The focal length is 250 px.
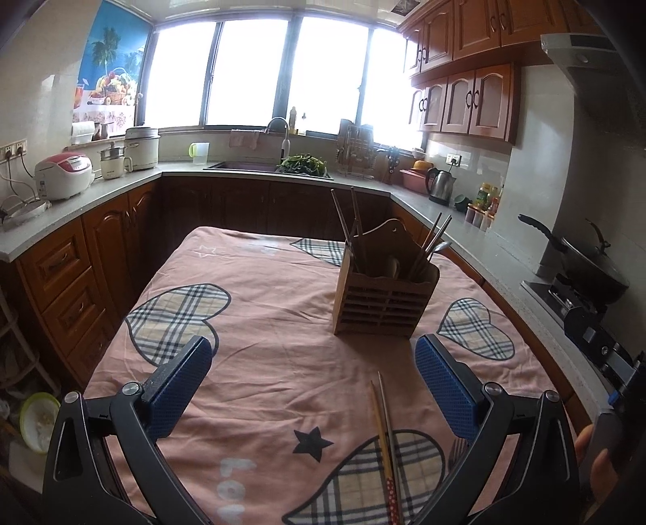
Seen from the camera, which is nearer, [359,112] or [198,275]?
[198,275]

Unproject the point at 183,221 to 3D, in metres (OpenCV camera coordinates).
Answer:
(-0.801, -0.276, 1.410)

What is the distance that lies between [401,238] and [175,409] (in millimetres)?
377

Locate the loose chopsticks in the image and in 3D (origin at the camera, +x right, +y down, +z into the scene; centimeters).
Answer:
(382, 442), at (8.3, 20.4, 22.6)

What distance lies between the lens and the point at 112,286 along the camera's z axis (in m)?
0.92

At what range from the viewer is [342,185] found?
137.1 cm

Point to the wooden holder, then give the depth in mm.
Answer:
(384,299), 359 mm

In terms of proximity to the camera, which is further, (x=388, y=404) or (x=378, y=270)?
(x=378, y=270)

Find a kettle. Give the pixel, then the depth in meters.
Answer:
(439,185), 1.396 meters

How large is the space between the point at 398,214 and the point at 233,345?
1172 mm

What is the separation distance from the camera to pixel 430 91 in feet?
4.21

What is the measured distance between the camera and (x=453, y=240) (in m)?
0.77

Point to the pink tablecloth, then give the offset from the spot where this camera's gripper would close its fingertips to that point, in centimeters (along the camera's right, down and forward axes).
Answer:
[263,322], offset (-7.5, 5.7, 25.3)

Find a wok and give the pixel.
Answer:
[594, 267]

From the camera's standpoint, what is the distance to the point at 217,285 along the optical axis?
0.45 metres

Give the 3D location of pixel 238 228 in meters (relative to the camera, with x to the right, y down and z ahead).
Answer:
(-0.444, -0.223, 1.468)

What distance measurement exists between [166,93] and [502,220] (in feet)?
8.60

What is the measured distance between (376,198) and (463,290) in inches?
37.66

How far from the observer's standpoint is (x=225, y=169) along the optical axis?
134.9 cm

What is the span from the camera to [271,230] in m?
1.49

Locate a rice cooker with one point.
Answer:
(63, 179)

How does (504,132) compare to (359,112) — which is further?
(359,112)

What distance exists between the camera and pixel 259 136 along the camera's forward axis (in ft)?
5.48
